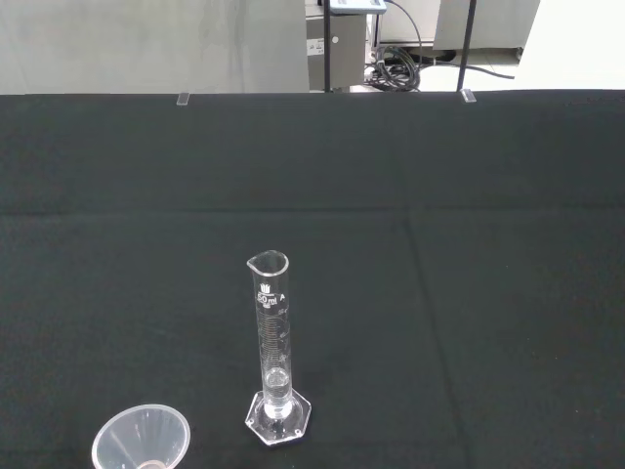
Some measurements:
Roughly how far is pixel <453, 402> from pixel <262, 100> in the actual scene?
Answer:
649mm
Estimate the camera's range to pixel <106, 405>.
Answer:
574mm
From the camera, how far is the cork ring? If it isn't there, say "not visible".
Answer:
not visible
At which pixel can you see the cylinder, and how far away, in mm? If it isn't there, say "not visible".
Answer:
<273, 353>, 486mm
